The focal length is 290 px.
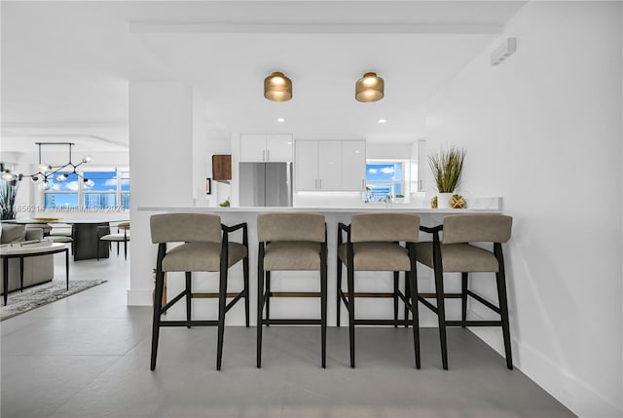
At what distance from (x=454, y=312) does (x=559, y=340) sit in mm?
896

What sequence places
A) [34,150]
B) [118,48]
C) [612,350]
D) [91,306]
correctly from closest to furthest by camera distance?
[612,350], [118,48], [91,306], [34,150]

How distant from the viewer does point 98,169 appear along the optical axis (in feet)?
25.6

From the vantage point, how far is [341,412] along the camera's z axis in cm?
148

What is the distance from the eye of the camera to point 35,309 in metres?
2.94

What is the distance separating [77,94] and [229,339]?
11.6ft

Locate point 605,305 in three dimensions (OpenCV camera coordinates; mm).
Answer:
(1387, 454, 1379)

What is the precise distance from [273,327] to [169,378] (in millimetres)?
883

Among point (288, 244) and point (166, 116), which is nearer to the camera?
point (288, 244)

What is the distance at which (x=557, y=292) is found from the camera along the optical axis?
163cm

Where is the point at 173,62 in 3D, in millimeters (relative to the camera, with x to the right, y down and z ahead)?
(-1230, -1304, 2615)

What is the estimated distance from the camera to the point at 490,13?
2.02m

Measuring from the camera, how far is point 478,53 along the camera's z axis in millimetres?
2426

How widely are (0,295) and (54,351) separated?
202 centimetres

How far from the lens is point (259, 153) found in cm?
525

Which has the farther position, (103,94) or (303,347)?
(103,94)

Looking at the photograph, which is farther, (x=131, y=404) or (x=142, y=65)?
(x=142, y=65)

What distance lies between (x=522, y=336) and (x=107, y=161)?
9139mm

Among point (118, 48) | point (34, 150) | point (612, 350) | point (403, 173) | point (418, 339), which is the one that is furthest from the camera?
point (34, 150)

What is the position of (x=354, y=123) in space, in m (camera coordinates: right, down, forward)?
(0.68, -1.34, 4.57)

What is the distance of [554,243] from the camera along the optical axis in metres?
1.65

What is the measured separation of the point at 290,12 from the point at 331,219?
1.55 meters

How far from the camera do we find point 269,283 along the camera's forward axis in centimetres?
237
